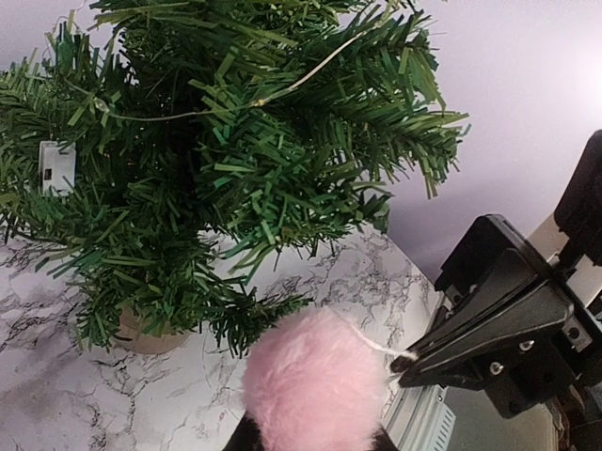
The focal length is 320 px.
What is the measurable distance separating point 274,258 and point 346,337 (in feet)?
1.18

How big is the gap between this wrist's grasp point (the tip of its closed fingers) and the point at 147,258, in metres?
0.08

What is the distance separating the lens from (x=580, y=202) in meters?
0.10

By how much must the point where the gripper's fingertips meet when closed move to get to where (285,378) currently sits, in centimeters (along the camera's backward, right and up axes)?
(2.7, -0.6, 2.0)

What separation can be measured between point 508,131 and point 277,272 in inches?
21.44

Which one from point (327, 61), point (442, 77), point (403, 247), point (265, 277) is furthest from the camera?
point (403, 247)

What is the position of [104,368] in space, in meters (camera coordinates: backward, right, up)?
(-0.220, -0.176, -0.120)

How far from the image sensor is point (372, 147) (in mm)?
124

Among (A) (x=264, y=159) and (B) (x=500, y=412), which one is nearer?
(A) (x=264, y=159)

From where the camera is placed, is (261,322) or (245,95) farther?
(261,322)

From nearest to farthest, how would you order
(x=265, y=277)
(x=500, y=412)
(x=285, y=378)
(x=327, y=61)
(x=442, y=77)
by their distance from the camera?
(x=285, y=378) < (x=327, y=61) < (x=500, y=412) < (x=265, y=277) < (x=442, y=77)

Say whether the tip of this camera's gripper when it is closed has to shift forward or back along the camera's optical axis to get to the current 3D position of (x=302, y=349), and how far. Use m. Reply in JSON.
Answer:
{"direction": "back", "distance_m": 0.022}

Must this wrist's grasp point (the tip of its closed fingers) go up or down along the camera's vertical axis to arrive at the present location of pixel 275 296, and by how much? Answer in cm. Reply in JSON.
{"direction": "down", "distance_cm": 2.8}

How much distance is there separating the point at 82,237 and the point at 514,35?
75.5 centimetres

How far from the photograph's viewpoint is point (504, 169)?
57.5 centimetres

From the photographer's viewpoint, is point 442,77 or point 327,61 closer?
point 327,61

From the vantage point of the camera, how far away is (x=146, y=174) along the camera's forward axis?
0.14 metres

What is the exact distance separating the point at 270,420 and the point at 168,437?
0.23m

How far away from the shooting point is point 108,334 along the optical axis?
0.12m

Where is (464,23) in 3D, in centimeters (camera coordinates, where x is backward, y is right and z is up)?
(-52.1, 33.6, 44.5)

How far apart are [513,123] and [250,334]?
0.66 m

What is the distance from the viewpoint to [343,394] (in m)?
0.06

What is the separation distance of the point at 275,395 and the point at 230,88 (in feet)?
0.29

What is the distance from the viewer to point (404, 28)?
0.281ft

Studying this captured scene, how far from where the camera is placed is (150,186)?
0.14m

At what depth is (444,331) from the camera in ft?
0.34

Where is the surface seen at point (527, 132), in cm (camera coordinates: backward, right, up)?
(-52.5, 45.4, 20.6)
